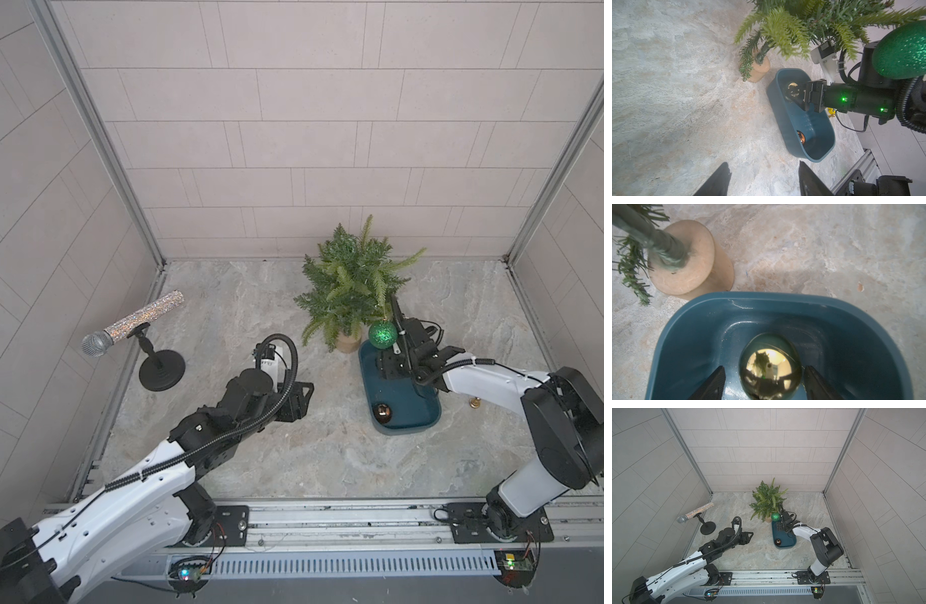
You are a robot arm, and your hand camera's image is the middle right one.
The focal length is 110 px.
> how to center the jaws on the pale gold bauble @ (770, 365)? left or right, up or down, how much
Answer in cm.
Correction is 0.4 centimetres right and 1.1 centimetres up.
